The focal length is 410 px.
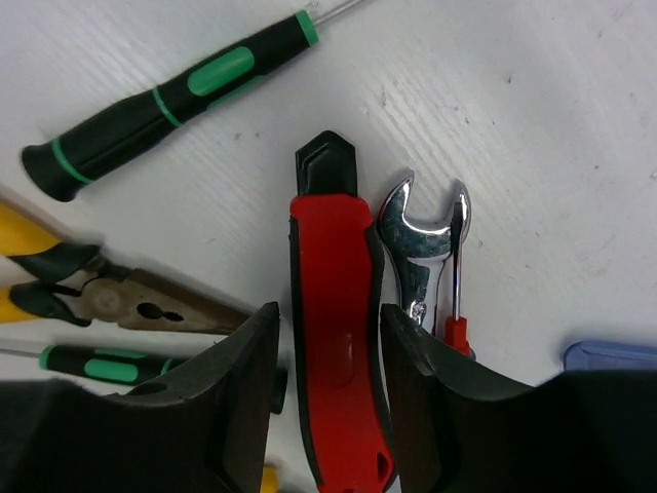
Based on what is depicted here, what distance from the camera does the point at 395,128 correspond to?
0.440 feet

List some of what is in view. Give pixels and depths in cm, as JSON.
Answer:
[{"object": "red cutter", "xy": [331, 236], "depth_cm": 13.5}]

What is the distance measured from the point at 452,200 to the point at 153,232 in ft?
0.356

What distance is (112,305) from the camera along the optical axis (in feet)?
0.482

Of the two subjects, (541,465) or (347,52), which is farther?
(347,52)

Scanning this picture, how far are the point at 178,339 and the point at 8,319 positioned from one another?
2.34 inches

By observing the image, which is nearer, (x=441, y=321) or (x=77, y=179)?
(x=77, y=179)

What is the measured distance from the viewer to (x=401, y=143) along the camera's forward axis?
0.446ft

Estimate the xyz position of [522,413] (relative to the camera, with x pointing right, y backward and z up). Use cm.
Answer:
(2.0, -4.2, -1.7)

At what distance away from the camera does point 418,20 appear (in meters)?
0.122

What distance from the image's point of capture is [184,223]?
14.6 cm

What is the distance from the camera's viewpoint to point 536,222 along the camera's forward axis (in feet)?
0.484

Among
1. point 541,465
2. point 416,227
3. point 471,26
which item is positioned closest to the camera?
point 541,465

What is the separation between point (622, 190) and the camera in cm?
14.4

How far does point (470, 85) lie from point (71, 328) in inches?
6.90

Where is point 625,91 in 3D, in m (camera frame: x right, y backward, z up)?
(0.096, -0.131, 0.052)

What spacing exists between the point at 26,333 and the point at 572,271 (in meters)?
0.219

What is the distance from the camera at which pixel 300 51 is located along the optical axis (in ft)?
0.397
